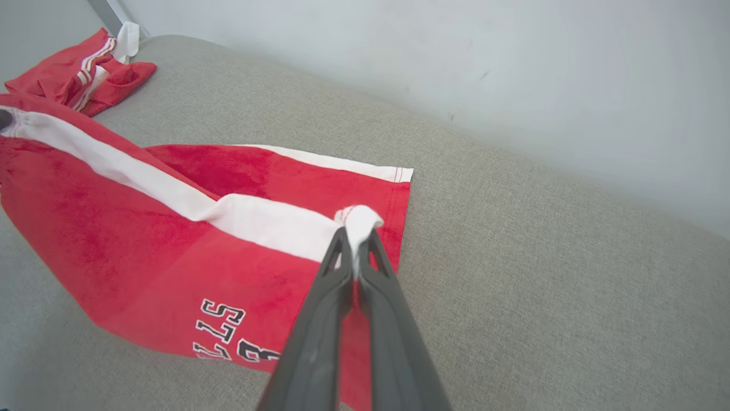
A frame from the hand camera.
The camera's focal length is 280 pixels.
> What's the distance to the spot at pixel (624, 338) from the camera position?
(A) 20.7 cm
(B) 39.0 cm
A
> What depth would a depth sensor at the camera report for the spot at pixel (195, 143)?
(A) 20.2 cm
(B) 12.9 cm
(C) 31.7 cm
C
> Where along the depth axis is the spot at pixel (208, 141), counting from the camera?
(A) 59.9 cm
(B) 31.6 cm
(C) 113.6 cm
B
